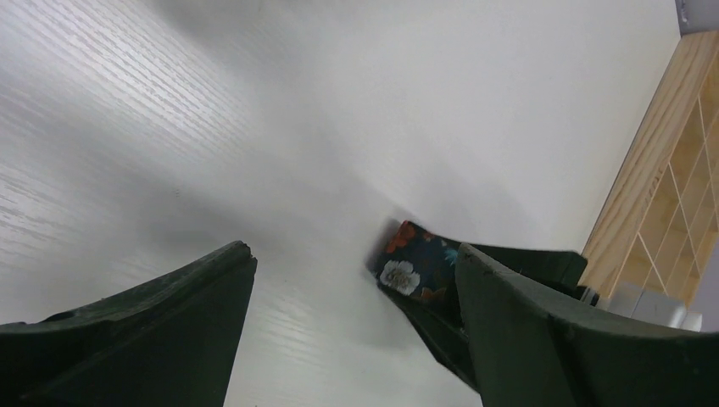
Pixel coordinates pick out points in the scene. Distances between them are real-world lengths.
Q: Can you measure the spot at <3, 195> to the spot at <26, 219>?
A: 1.2 centimeters
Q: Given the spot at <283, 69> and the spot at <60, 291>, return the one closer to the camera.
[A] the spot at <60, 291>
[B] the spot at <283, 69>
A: A
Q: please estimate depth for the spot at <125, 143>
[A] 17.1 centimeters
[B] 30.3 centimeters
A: A
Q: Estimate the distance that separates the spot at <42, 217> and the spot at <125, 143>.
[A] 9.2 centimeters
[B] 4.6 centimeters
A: B
